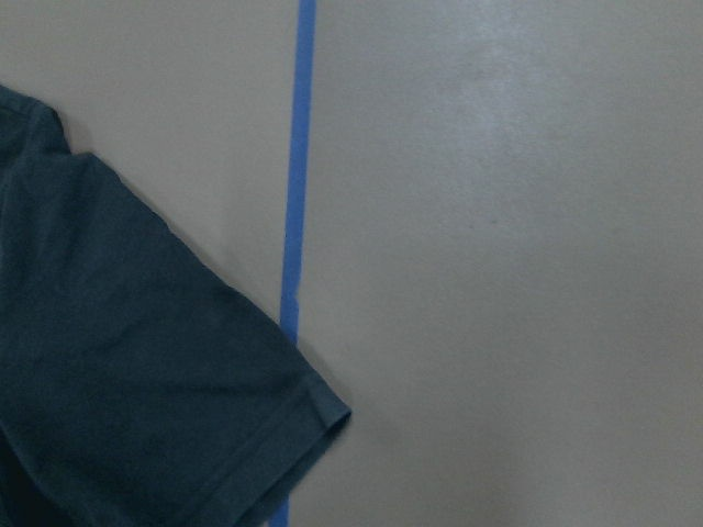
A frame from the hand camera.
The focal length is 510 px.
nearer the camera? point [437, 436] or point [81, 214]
Point [437, 436].
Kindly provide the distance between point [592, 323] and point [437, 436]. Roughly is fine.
About 9 cm.
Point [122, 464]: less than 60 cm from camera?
Yes.
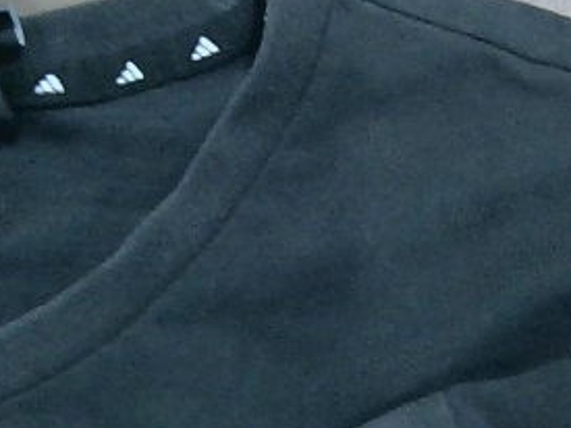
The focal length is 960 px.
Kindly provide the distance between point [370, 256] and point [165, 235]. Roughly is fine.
About 5 cm.
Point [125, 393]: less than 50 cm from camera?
Yes.
